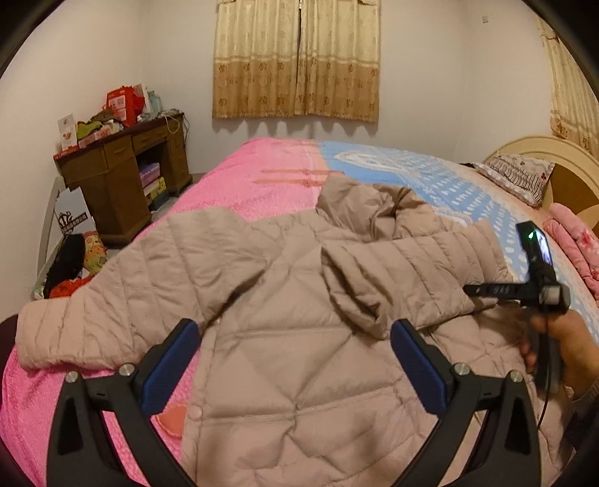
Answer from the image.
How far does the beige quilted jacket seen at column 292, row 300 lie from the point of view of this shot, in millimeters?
The beige quilted jacket seen at column 292, row 300 lies at roughly 226 mm from the camera.
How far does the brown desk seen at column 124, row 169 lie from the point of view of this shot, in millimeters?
The brown desk seen at column 124, row 169 lies at roughly 1037 mm from the camera.
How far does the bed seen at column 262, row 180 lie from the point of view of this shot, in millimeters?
The bed seen at column 262, row 180 lies at roughly 568 mm from the camera.
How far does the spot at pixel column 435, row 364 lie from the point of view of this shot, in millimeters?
The spot at pixel column 435, row 364 lies at roughly 66 mm from the camera.
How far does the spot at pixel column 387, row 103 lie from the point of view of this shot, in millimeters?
The spot at pixel column 387, row 103 lies at roughly 1534 mm from the camera.
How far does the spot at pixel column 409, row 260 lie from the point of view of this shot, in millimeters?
The spot at pixel column 409, row 260 lies at roughly 223 mm from the camera.
